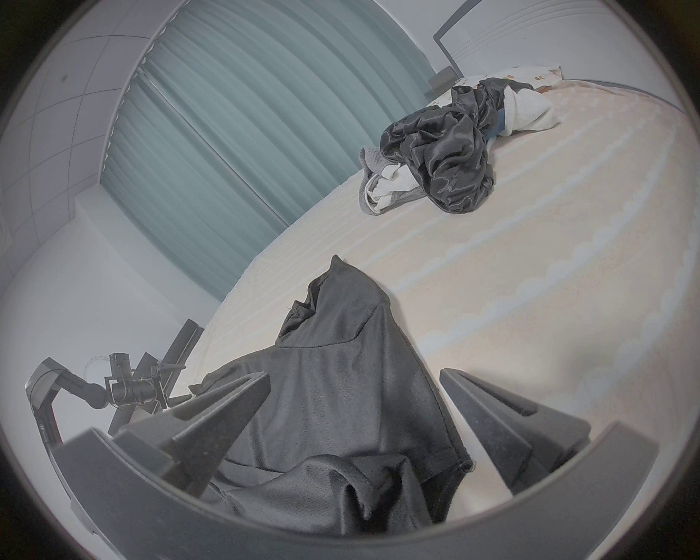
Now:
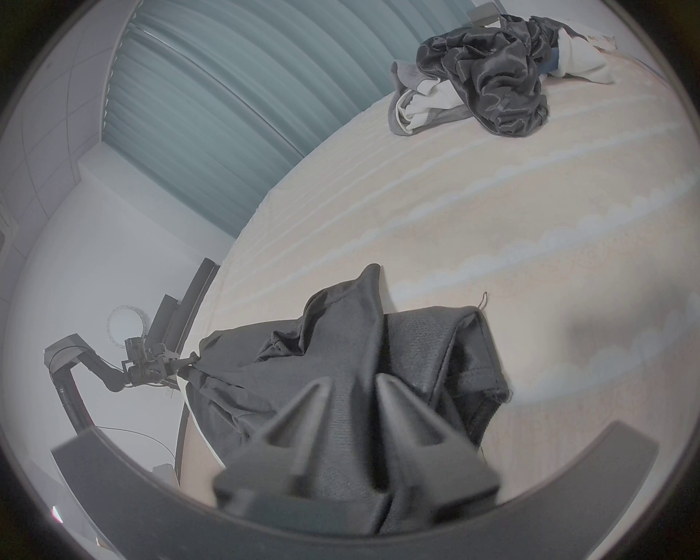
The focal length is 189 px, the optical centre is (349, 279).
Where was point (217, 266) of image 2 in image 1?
[200, 328]
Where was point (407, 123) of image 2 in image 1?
[375, 204]
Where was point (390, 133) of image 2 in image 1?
[361, 212]
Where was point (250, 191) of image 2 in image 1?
[236, 255]
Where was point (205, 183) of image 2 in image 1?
[194, 245]
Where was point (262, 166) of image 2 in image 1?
[249, 232]
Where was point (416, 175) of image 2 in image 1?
[382, 257]
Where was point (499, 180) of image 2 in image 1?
[448, 258]
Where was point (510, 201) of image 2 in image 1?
[457, 277]
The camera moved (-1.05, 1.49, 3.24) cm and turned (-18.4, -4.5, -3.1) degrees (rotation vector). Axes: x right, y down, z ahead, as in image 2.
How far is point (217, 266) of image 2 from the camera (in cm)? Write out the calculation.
Match in image 1: (200, 328)
Lens distortion: too large to triangulate
Depth by eye ≈ 203.3 cm
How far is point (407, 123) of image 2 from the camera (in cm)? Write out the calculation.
Match in image 1: (375, 204)
Lens distortion: too large to triangulate
Depth by eye ≈ 27.1 cm
